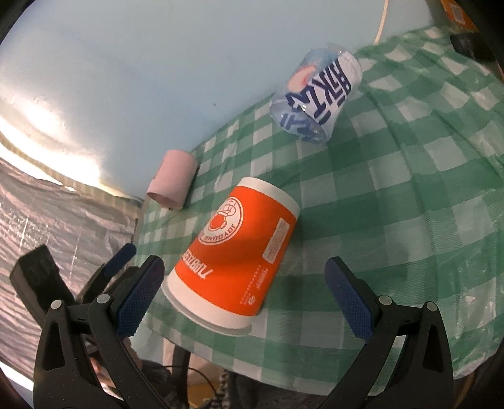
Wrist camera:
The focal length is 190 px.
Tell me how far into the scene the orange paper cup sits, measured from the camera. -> 12.5 centimeters
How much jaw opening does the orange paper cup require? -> 6.5 centimeters
